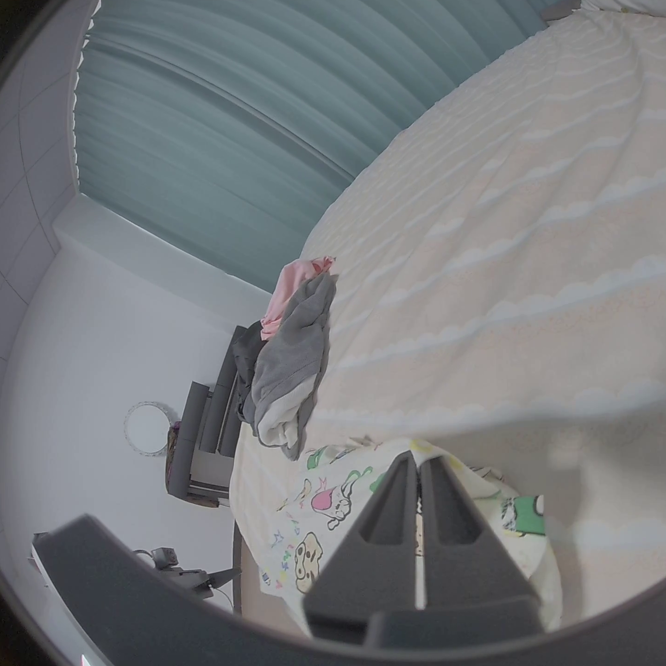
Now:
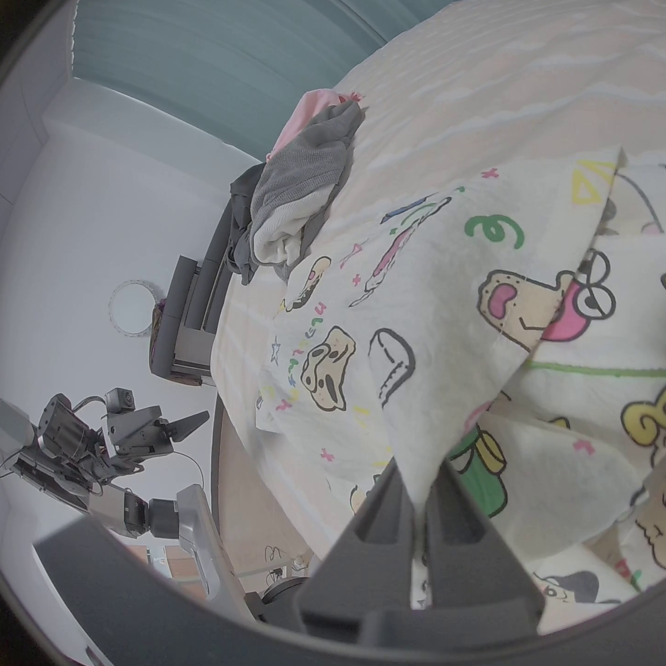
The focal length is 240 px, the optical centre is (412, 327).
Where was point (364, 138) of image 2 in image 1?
[336, 321]
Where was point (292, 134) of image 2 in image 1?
[278, 303]
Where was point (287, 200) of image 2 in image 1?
[280, 394]
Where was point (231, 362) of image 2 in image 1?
[251, 509]
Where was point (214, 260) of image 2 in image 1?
[225, 385]
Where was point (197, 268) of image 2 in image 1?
[210, 393]
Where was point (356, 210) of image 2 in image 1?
[335, 409]
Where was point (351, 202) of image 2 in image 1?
[331, 397]
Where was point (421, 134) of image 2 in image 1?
[373, 342]
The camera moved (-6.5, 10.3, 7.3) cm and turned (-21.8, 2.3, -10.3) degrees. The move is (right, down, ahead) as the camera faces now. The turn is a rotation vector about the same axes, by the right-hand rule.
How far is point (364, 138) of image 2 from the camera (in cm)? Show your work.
Match in image 1: (336, 321)
Lens distortion: too large to triangulate
Estimated depth ~ 31.9 cm
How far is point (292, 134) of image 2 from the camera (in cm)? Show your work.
Match in image 1: (278, 303)
Lens distortion: too large to triangulate
Estimated depth ~ 40.7 cm
